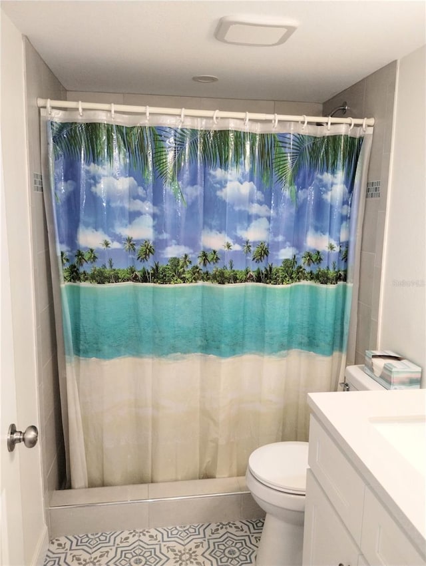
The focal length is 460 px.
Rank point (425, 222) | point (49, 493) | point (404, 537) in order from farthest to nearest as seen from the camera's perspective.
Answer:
point (49, 493)
point (425, 222)
point (404, 537)

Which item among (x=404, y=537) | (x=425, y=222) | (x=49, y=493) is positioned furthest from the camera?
(x=49, y=493)

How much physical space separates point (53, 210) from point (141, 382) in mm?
934

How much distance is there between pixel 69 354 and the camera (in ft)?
7.29

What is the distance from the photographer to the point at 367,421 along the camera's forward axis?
140 cm

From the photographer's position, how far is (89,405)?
2293 mm

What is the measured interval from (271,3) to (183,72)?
83cm

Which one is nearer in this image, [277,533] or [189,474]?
[277,533]

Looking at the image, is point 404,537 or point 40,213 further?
point 40,213

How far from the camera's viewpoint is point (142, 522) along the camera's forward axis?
228cm

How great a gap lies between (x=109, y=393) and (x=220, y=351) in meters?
0.59

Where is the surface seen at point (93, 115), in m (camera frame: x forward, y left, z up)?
(2.07, 0.53, 0.75)

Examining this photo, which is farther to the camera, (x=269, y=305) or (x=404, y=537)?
(x=269, y=305)

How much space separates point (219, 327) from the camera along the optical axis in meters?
2.35

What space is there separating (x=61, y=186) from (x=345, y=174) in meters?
1.36

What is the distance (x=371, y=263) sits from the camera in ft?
7.46

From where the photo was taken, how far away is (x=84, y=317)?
7.29ft

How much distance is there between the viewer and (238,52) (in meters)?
1.92

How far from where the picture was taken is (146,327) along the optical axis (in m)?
2.29

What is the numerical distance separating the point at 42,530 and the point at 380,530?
1.63 meters

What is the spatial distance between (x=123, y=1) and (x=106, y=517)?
86.2 inches

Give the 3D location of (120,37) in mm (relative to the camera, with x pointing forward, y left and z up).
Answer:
(1791, 356, 947)

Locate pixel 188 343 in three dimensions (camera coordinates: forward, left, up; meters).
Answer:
(2.34, 0.13, -0.31)
